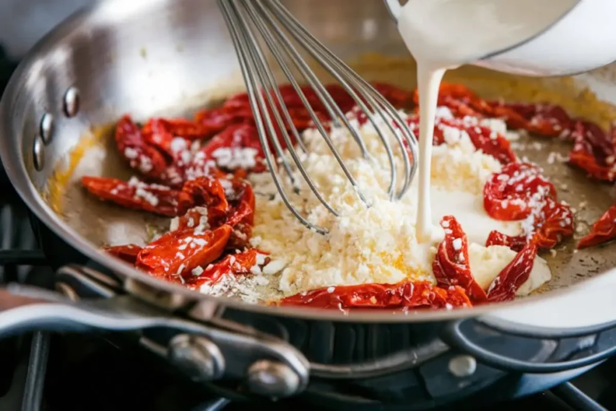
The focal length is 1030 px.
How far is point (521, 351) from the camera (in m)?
0.341
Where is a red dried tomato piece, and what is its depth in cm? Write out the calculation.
Position in the image: (382, 296)
Edges: (275, 303), (465, 296)
Apparent span = sqrt((465 - 275)^2 + (303 - 296)^2) = 190 px
True span ≈ 7.2 cm
Depth = focal length * true span / apparent span = 1030 * 7.2 / 190 = 39.0 cm
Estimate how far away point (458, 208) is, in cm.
46.8
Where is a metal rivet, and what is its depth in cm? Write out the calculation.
Position in the image: (197, 357)
Edges: (170, 342), (224, 372)
Apparent span = sqrt((224 - 170)^2 + (372 - 342)^2) = 62 px
True span ≈ 2.0 cm
Depth = focal length * true span / apparent span = 1030 * 2.0 / 62 = 33.2 cm
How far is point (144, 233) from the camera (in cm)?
47.0
